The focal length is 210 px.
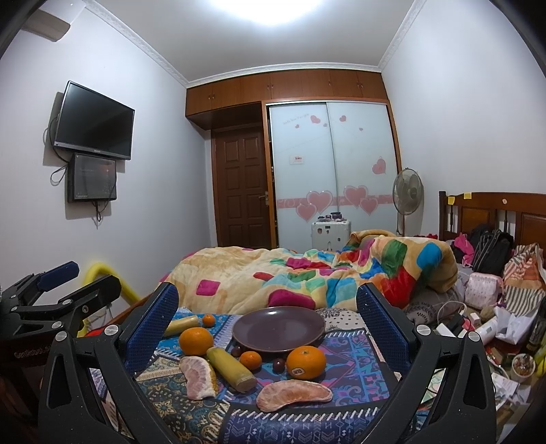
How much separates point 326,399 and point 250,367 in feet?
0.441

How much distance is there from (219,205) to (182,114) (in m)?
1.400

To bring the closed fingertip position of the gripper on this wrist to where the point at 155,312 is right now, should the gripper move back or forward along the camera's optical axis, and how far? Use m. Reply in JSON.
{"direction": "back", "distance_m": 0.047}

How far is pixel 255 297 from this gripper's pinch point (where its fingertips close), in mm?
590

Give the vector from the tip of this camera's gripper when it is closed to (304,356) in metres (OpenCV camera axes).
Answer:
(0.055, 0.157, 0.140)

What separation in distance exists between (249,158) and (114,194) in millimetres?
2033

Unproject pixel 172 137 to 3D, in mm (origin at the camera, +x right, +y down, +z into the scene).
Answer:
(-1069, -1009, 2071)

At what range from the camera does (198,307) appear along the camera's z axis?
2.365ft

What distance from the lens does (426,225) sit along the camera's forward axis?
159.5 centimetres

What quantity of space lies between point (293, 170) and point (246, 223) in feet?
3.594

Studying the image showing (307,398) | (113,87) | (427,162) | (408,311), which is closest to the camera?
(307,398)

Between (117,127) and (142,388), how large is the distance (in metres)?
1.620

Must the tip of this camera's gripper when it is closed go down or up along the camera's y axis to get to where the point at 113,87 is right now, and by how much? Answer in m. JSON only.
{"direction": "up", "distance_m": 1.147}

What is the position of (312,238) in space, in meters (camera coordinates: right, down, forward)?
(0.429, 0.114, 1.966)

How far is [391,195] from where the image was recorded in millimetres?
2075

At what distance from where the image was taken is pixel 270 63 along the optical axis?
199.9 cm

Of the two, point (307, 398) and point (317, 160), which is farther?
point (317, 160)

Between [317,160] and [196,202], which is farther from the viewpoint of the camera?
[196,202]

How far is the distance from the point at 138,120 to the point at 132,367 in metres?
2.046

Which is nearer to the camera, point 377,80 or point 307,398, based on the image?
point 307,398

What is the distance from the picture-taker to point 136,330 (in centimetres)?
6.8

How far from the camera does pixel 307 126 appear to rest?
217.4 cm

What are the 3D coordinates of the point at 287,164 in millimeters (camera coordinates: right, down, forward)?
(231, -693, 2268)

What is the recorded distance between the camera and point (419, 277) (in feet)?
1.845

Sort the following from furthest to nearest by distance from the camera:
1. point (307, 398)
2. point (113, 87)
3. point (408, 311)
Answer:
1. point (113, 87)
2. point (408, 311)
3. point (307, 398)

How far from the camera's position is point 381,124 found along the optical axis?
2005 millimetres

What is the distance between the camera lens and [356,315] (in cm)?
43.8
